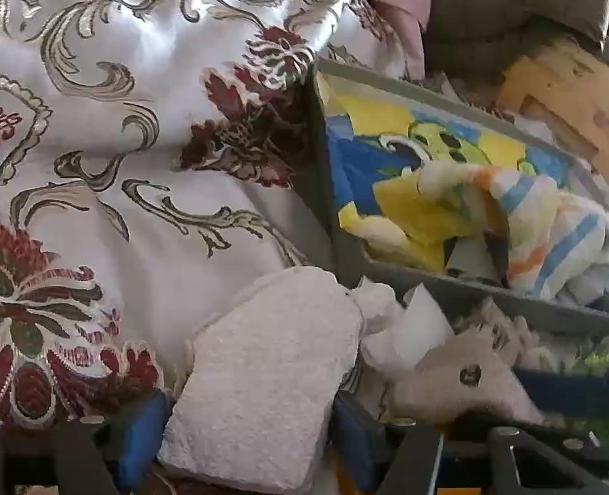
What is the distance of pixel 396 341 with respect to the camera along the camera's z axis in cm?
20.5

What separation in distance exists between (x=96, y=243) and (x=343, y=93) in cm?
30.6

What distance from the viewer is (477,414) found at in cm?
14.8

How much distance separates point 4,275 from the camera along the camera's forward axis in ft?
0.458

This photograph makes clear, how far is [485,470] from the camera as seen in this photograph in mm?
79

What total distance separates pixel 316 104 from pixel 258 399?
262 mm

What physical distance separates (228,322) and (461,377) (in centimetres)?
8.7

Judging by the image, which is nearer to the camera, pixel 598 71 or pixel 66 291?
pixel 66 291

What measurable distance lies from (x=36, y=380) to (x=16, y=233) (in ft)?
0.215

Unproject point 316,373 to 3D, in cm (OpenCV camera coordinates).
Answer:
(0.4, 4.1, 15.2)

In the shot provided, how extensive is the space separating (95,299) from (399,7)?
23.73 inches

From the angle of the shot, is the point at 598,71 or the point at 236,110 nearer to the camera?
the point at 236,110

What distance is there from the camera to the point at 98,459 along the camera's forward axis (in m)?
0.075

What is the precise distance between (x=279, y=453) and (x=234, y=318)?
2.26 inches

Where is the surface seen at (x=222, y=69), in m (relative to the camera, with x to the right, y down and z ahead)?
(-0.053, -0.122, 0.305)

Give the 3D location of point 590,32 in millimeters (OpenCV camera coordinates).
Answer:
(412, -310, 530)

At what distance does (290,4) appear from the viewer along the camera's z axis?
400mm

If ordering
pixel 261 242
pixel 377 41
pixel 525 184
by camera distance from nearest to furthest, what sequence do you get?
pixel 261 242
pixel 525 184
pixel 377 41

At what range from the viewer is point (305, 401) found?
0.460 ft

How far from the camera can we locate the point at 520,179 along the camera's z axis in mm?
283

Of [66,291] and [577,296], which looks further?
[577,296]

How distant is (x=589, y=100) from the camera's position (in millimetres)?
590

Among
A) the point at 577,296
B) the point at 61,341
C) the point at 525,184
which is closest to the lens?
the point at 61,341
